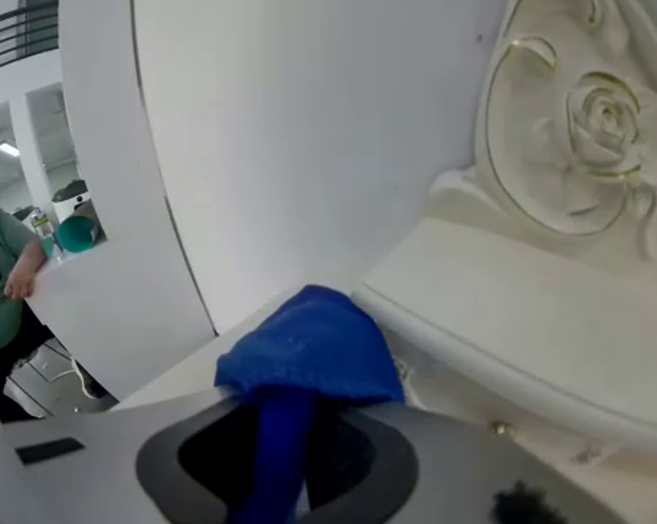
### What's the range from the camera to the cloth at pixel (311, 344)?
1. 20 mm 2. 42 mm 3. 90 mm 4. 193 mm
3

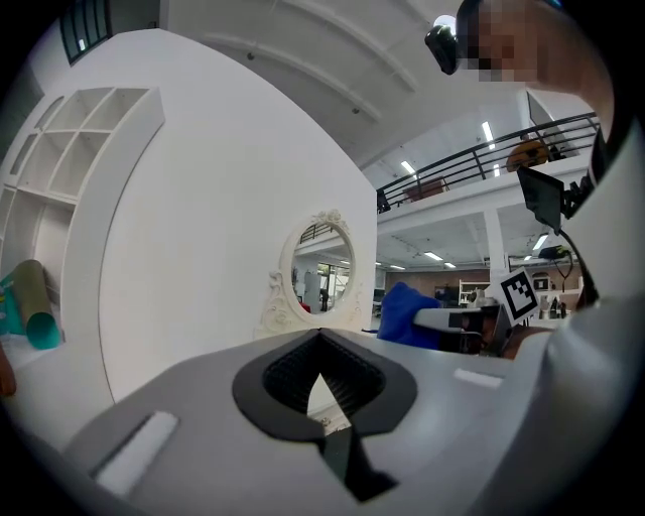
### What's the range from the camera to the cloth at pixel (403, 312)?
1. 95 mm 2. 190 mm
2

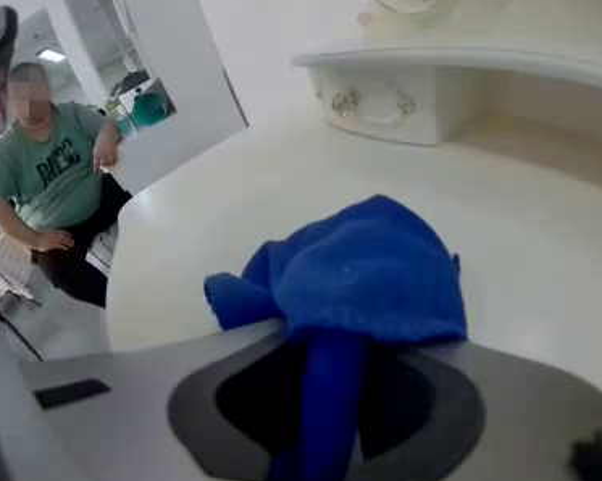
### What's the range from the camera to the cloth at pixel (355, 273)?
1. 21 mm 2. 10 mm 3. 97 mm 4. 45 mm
3

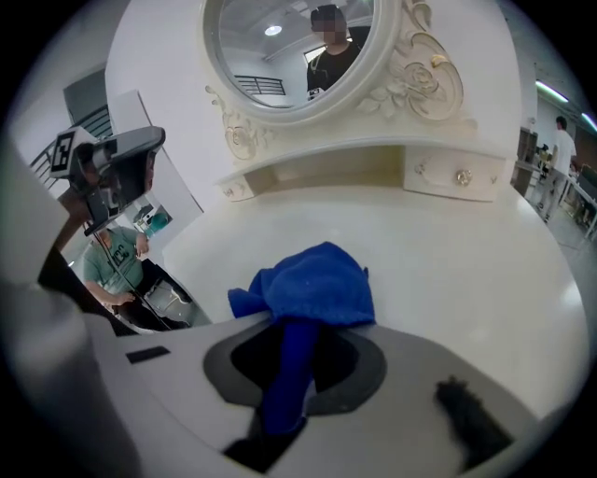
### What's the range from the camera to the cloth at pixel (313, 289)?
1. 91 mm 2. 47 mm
1

